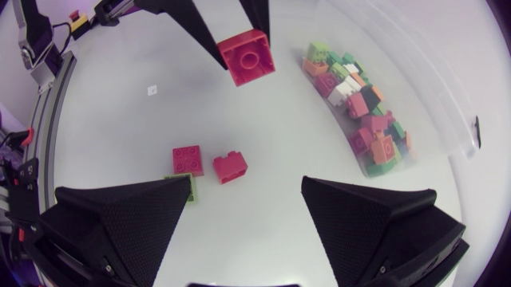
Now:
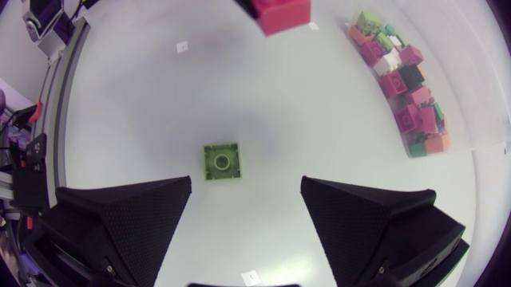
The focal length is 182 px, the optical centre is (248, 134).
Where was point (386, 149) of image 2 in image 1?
[340, 172]
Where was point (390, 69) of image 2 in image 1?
[344, 98]
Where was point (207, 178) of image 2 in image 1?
hidden
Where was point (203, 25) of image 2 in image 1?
[172, 68]
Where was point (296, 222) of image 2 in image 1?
[249, 240]
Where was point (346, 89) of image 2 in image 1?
[297, 121]
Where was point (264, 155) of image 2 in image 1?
[218, 183]
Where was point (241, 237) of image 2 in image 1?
[201, 252]
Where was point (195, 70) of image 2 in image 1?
[163, 110]
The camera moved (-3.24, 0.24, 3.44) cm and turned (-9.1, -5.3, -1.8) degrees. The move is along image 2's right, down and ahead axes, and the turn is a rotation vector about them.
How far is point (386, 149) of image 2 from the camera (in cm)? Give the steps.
Same point in image 1: (340, 172)
Lens distortion: too large to triangulate
Estimated depth ≈ 18.4 cm
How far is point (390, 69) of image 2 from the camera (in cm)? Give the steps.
Same point in image 1: (344, 98)
Lens distortion: too large to triangulate
Estimated depth ≈ 17.5 cm
